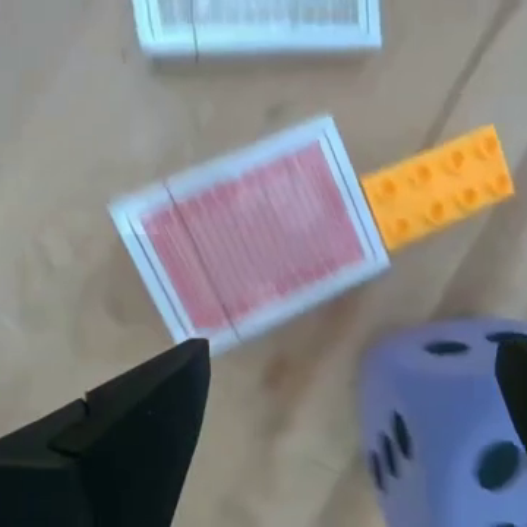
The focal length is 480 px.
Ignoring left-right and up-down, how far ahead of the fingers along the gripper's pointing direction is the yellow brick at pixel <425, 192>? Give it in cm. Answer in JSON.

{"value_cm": 9.7}

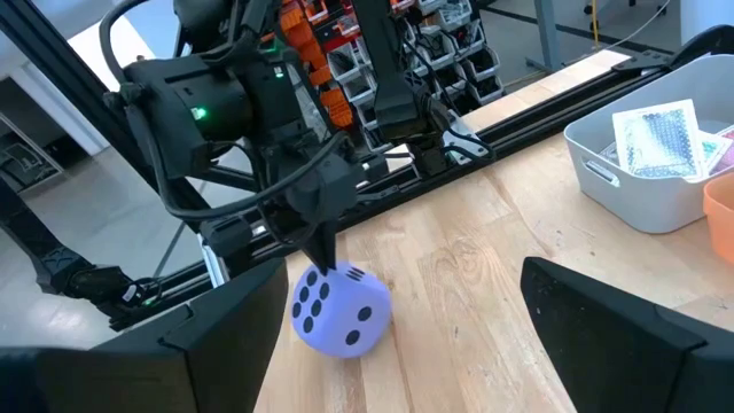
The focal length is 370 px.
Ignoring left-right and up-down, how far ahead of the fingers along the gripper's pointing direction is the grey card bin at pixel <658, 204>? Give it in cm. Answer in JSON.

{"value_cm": 22.9}

